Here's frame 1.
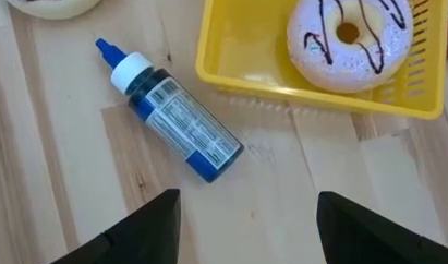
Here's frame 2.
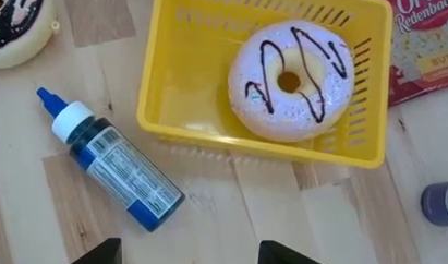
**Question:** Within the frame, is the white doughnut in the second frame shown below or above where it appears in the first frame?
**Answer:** below

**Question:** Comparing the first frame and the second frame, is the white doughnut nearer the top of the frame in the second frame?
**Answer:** no

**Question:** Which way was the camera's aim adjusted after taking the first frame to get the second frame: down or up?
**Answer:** up

